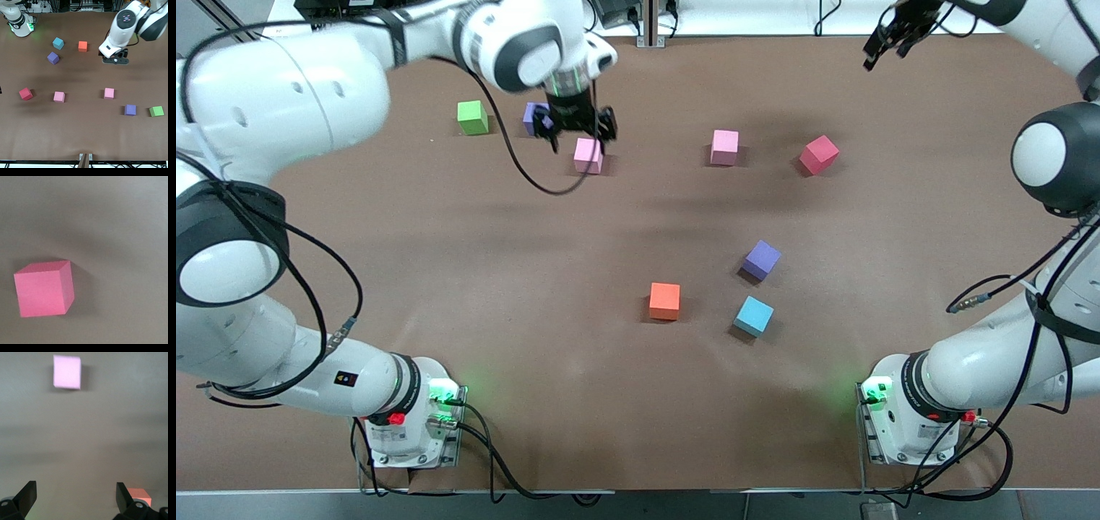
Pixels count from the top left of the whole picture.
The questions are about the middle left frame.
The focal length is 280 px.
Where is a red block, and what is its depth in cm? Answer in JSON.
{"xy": [44, 288], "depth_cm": 34.6}
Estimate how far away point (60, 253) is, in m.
0.404
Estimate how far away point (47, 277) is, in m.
0.344
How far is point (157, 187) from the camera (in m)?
0.375
